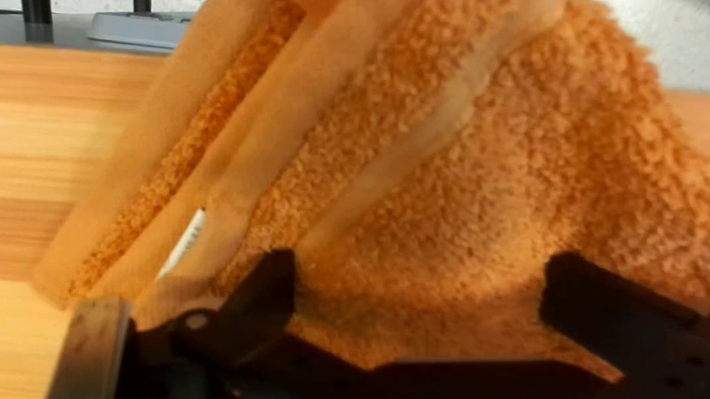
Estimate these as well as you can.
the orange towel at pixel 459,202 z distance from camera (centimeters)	12.9
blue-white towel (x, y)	not in the image
